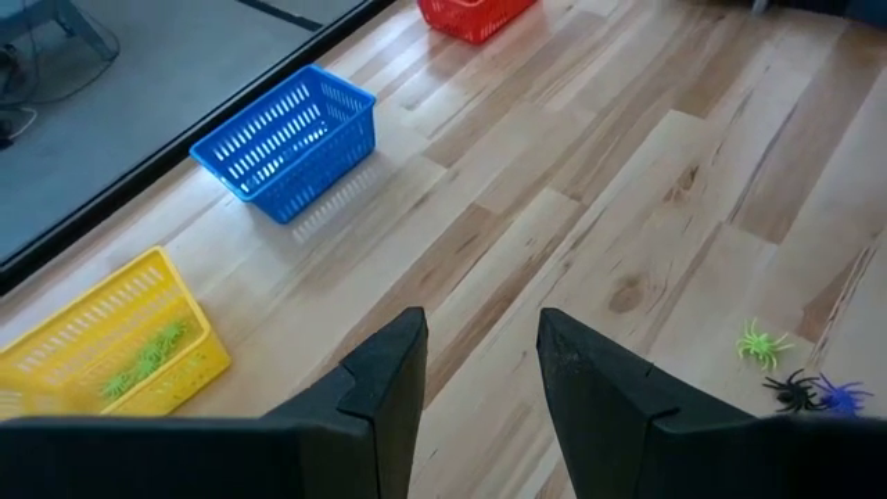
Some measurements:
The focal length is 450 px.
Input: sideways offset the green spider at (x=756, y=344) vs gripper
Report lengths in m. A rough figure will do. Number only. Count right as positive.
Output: 0.19
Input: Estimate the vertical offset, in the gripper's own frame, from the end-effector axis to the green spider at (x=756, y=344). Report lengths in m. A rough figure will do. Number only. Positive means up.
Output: -0.10
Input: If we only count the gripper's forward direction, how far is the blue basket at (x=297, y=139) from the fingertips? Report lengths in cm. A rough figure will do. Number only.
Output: 41
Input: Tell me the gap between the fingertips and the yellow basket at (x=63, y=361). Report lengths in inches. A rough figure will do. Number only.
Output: 16
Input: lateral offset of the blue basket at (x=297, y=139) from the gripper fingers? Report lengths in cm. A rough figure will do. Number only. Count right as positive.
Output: -18
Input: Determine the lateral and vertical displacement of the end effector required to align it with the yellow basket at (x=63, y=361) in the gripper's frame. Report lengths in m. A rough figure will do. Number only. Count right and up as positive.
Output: -0.32, -0.15
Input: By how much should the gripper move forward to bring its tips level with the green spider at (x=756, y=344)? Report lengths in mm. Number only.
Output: 159
